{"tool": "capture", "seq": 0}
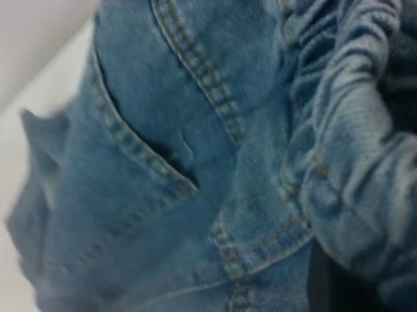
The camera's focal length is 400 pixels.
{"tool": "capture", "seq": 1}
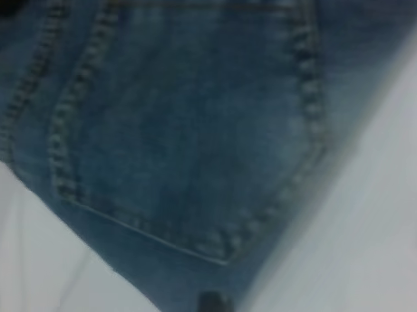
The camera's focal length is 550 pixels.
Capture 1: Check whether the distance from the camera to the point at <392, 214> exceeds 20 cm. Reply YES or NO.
YES
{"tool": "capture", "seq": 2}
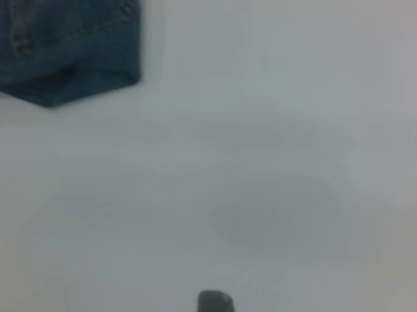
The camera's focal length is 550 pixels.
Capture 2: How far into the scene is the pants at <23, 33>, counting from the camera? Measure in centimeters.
51.6 cm
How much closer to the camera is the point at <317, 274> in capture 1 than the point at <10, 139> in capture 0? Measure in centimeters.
36.5 cm
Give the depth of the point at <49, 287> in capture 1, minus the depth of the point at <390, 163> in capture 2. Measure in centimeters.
-9.1 cm
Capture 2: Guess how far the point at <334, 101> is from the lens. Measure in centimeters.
52.4 cm
